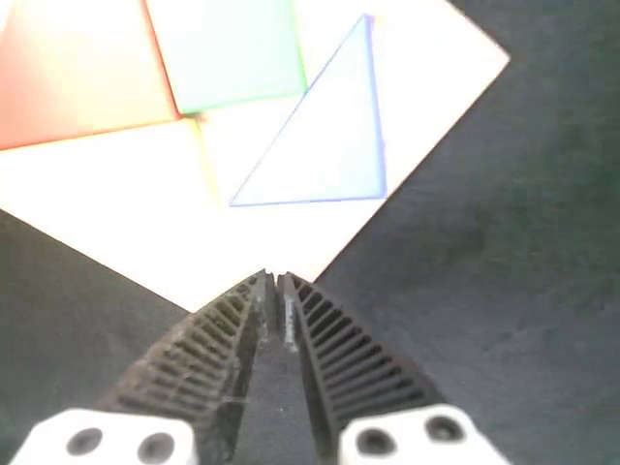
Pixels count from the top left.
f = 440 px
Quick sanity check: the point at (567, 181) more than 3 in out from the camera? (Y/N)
Y
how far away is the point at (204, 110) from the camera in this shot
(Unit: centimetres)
12.6 cm
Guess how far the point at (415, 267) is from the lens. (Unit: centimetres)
14.9 cm
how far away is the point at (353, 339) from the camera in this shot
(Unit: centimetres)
9.9 cm
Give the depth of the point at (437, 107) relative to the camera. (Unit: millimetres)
124 mm
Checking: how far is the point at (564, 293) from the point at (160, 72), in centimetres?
14.8 cm
